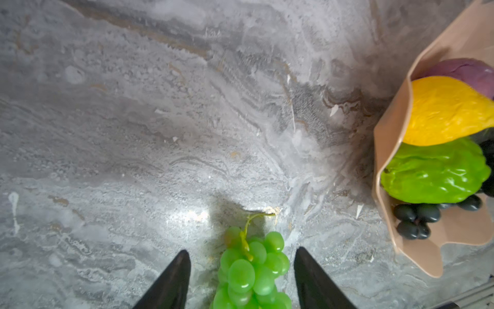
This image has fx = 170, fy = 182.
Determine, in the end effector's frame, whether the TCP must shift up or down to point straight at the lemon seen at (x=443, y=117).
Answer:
The gripper should go up.
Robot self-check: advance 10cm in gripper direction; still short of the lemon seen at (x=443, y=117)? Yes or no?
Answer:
No.
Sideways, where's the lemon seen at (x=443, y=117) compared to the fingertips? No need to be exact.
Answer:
15cm to the right or so.
